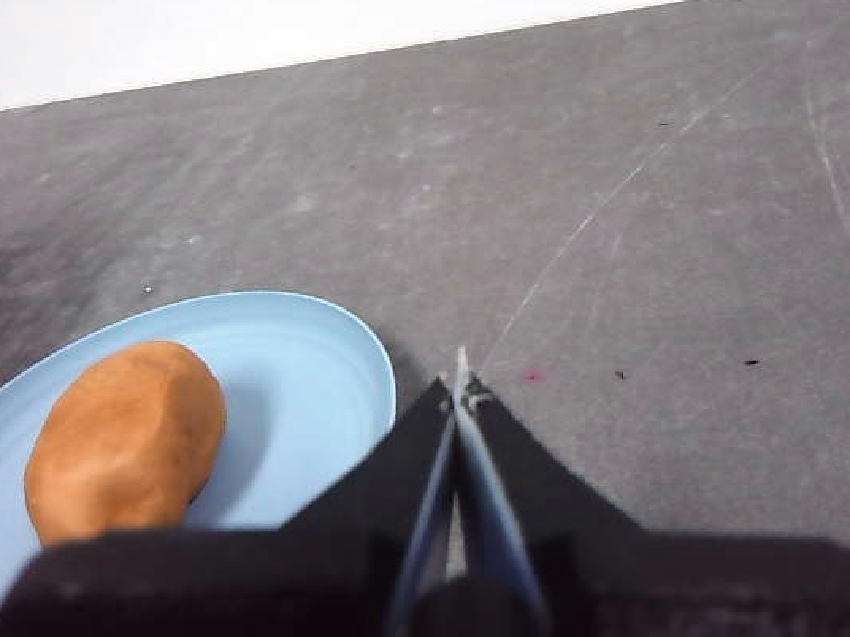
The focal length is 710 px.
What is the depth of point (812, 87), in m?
0.499
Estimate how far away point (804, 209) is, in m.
0.379
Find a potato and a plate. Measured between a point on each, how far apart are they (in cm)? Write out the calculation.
Potato: at (126, 446), depth ~ 24.0 cm
Plate: at (303, 368), depth ~ 33.4 cm
Difference in the image plane ~ 4.0 cm
Depth difference = 33.4 - 24.0 = 9.4 cm
Total distance = sqrt(difference in the image plane**2 + depth difference**2) = sqrt(4.0**2 + 9.4**2) = 10.2 cm
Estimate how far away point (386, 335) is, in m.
0.355
